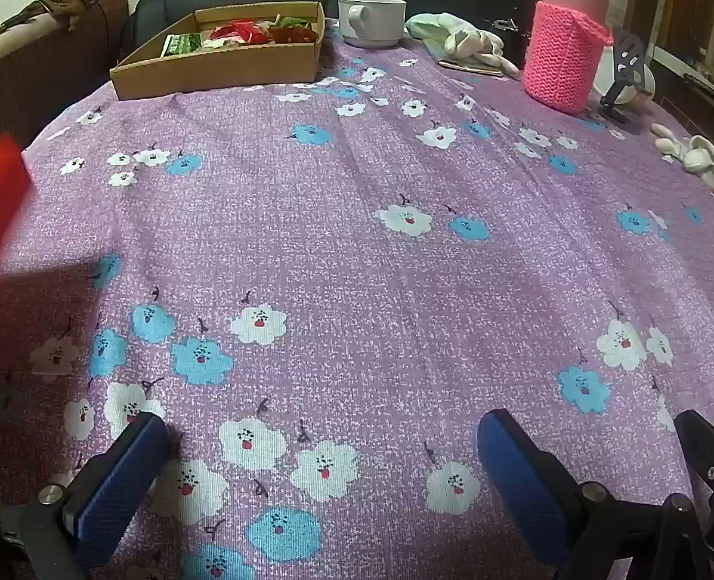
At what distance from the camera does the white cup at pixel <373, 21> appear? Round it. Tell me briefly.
Looks like 0.35 m.

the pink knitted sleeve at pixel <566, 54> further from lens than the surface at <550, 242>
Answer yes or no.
Yes

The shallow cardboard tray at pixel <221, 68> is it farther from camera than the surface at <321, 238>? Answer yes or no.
Yes

